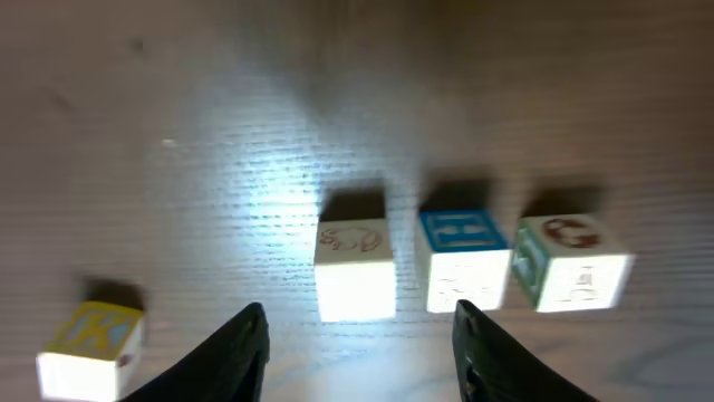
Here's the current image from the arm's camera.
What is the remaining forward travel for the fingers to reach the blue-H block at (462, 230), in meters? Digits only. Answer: 0.059
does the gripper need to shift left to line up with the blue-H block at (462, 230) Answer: No
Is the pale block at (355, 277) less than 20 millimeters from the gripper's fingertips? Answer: No
